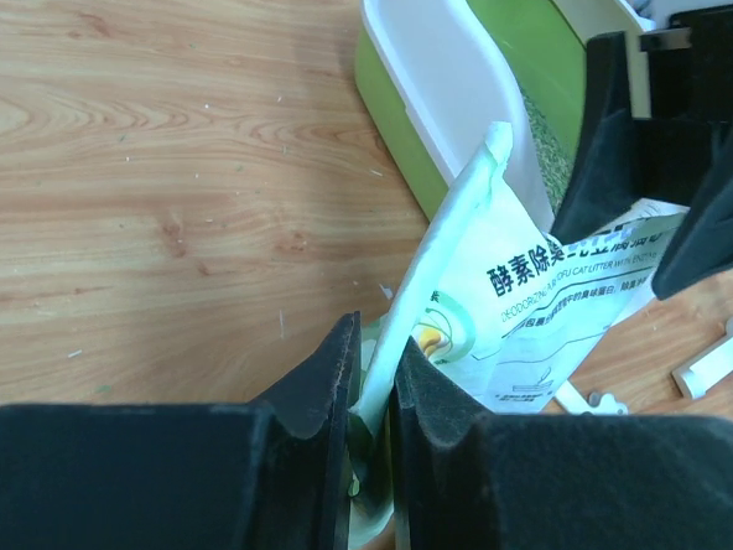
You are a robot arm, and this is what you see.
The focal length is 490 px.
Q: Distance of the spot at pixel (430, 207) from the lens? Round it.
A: about 0.42 m
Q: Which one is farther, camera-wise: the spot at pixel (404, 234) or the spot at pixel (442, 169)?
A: the spot at pixel (404, 234)
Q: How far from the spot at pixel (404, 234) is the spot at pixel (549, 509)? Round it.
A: about 0.40 m
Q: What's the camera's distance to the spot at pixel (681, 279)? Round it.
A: about 0.21 m
